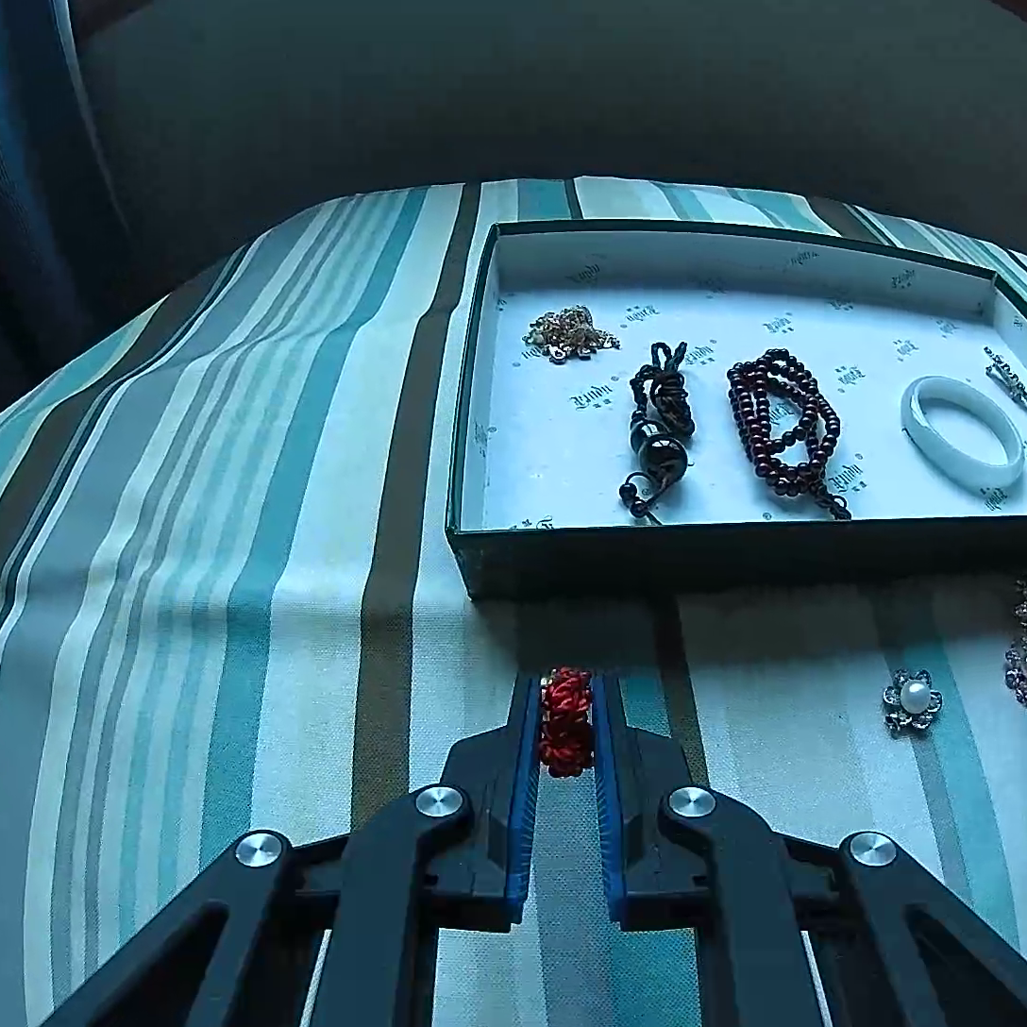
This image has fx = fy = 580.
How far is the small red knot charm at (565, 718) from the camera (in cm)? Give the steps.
Actual span ≈ 2.2 cm
Edge pixels: (565, 668), (565, 776)
Span in the image = 776 - 668 = 108 px
Distance = focal length × actual span / span in the image = 580 × 2.2 / 108 = 11.8 cm
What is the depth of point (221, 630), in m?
0.172
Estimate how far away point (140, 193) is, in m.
0.540
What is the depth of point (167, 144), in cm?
49.6
